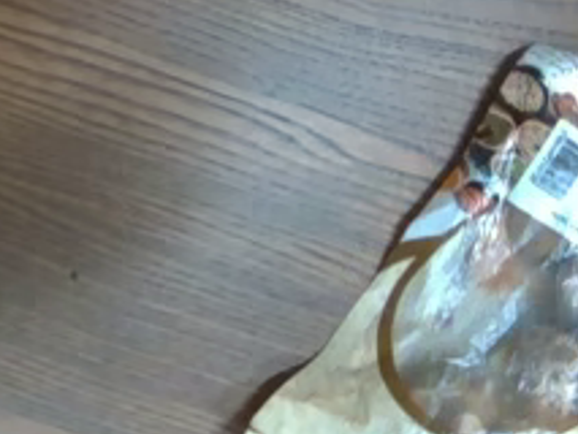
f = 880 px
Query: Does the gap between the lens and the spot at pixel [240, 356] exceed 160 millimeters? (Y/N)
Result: Y
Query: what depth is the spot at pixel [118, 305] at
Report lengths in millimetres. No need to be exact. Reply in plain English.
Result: Approximately 372 millimeters.
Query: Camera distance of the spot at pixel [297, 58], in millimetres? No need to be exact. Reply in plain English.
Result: The spot at pixel [297, 58] sits about 368 millimeters away.
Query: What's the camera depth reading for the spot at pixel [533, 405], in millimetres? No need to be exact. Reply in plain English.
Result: I'd say 368 millimeters.
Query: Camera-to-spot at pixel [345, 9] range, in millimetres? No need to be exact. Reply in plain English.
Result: Roughly 369 millimeters from the viewpoint.
